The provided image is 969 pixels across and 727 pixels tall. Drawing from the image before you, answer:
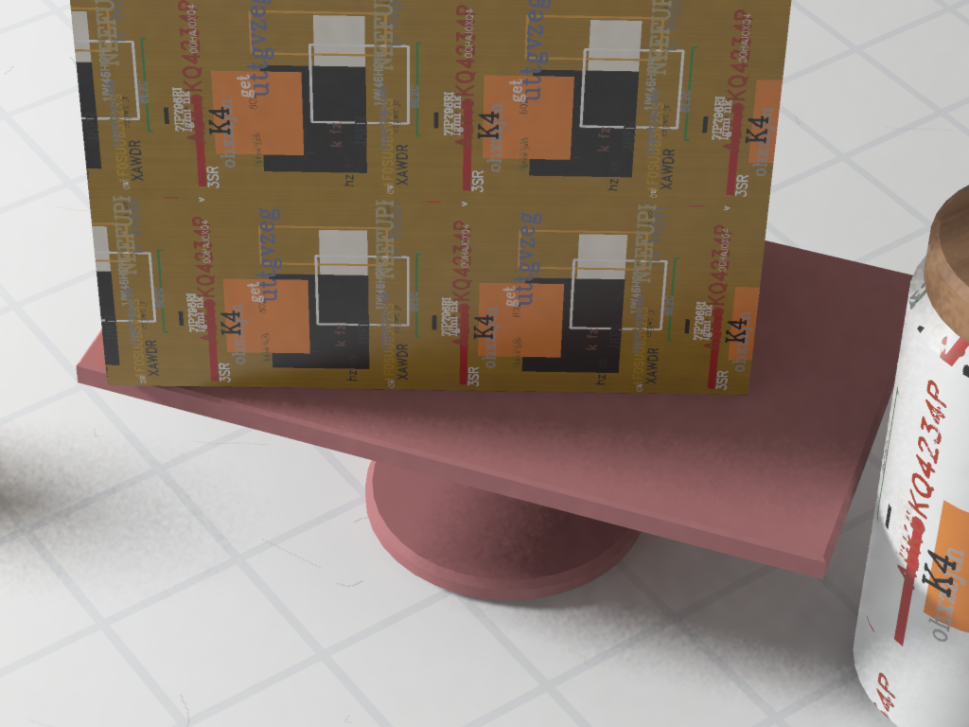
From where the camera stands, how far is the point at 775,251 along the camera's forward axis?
0.783m

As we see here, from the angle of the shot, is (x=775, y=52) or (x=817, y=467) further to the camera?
(x=817, y=467)

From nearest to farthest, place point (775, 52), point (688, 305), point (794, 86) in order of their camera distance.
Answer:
point (775, 52)
point (688, 305)
point (794, 86)

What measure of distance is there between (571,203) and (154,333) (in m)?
0.115

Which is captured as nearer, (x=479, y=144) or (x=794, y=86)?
(x=479, y=144)

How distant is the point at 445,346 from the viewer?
2.385ft

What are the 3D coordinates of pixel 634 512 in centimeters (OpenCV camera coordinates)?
(3.8, 3.7, 70.7)

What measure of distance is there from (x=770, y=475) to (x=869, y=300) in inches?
2.99

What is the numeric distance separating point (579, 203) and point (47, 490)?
201mm

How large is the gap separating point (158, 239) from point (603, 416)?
12.4 centimetres

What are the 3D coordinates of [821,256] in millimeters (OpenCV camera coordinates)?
(94, -30, 782)

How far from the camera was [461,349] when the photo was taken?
2.387 ft

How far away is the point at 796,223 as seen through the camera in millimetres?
902

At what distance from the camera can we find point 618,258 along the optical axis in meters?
0.707

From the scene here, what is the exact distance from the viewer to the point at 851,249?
0.893 m

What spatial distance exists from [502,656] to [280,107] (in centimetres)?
17.4

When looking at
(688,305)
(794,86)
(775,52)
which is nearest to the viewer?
(775,52)

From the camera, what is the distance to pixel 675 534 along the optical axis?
0.707 metres

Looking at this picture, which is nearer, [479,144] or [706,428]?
[479,144]

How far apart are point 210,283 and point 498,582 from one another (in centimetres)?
12.4

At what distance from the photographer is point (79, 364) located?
74.4cm

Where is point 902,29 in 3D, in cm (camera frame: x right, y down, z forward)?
(14.6, -11.6, 98.2)

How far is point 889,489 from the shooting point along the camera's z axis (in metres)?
0.703
